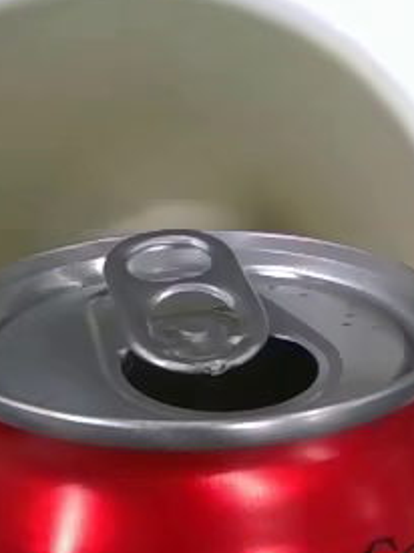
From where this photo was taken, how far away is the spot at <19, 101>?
25.3 centimeters.
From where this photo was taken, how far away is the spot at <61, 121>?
26.6 centimeters.
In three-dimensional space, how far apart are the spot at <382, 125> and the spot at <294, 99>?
3.0 centimeters.
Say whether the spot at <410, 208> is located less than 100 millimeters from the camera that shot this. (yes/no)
No.
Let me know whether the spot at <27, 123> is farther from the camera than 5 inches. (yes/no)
Yes.
